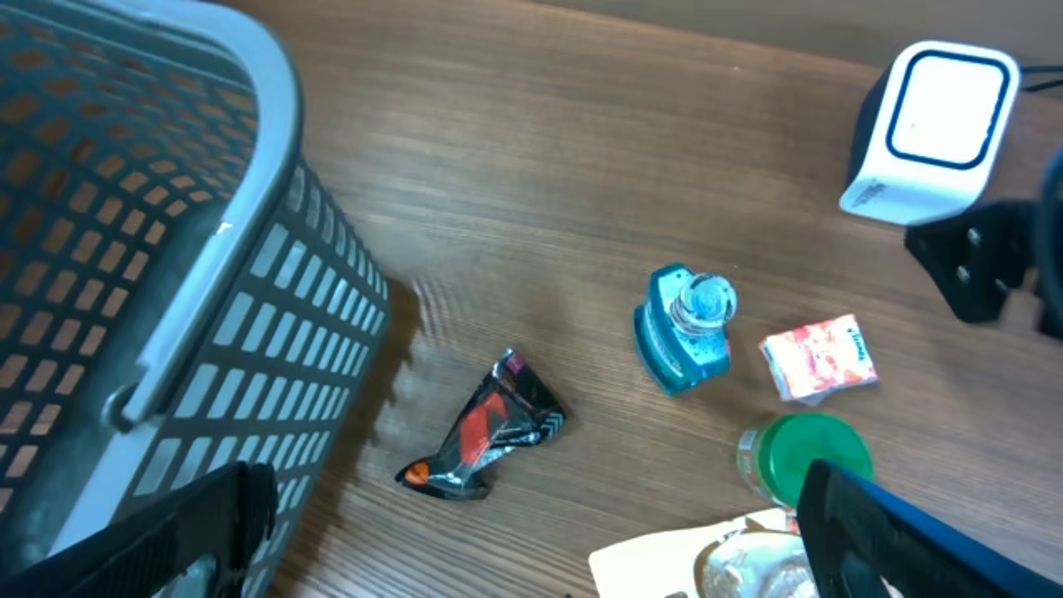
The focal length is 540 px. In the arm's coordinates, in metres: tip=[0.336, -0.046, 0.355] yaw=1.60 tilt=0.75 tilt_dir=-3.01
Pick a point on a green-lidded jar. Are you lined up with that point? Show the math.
Green-lidded jar: pixel (799, 439)
Spot straight below the gripper: (571, 464)
Offset right in the image ≈ 0.154 m
Offset up in the image ≈ 0.018 m
Image right, in the arm's axes = (cos(yaw), sin(yaw)) = (cos(1.60), sin(1.60)) = (-0.029, 1.000)
Image up, in the arm's axes = (-sin(yaw), cos(yaw)) = (-1.000, -0.029)
Move = offset right * image right + offset up * image up = 0.154 * (-0.029, 1.000) + 0.018 * (-1.000, -0.029) = (-0.022, 0.153) m
Goal = tip + move = (0.336, -0.046) + (-0.022, 0.153) = (0.314, 0.107) m
Length of the move = sqrt((-0.022)^2 + 0.153^2) = 0.155 m
Lined up (within 0.02 m)? 0.155 >= 0.02, so no
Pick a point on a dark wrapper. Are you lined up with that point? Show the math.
Dark wrapper: pixel (510, 416)
Spot straight below the gripper: (571, 464)
Offset right in the image ≈ -0.049 m
Offset up in the image ≈ 0.038 m
Image right, in the arm's axes = (cos(yaw), sin(yaw)) = (cos(1.60), sin(1.60)) = (-0.029, 1.000)
Image up, in the arm's axes = (-sin(yaw), cos(yaw)) = (-1.000, -0.029)
Move = offset right * image right + offset up * image up = -0.049 * (-0.029, 1.000) + 0.038 * (-1.000, -0.029) = (-0.037, -0.050) m
Goal = tip + move = (0.336, -0.046) + (-0.037, -0.050) = (0.299, -0.096) m
Length of the move = sqrt((-0.037)^2 + (-0.050)^2) = 0.062 m
Lined up (within 0.02 m)? 0.062 >= 0.02, so no
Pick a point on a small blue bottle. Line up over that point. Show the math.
Small blue bottle: pixel (685, 314)
Spot straight below the gripper: (571, 464)
Offset right in the image ≈ 0.067 m
Offset up in the image ≈ 0.082 m
Image right, in the arm's axes = (cos(yaw), sin(yaw)) = (cos(1.60), sin(1.60)) = (-0.029, 1.000)
Image up, in the arm's axes = (-sin(yaw), cos(yaw)) = (-1.000, -0.029)
Move = offset right * image right + offset up * image up = 0.067 * (-0.029, 1.000) + 0.082 * (-1.000, -0.029) = (-0.084, 0.065) m
Goal = tip + move = (0.336, -0.046) + (-0.084, 0.065) = (0.252, 0.019) m
Length of the move = sqrt((-0.084)^2 + 0.065^2) = 0.106 m
Lined up before the move (within 0.02 m)? 0.106 >= 0.02, so no
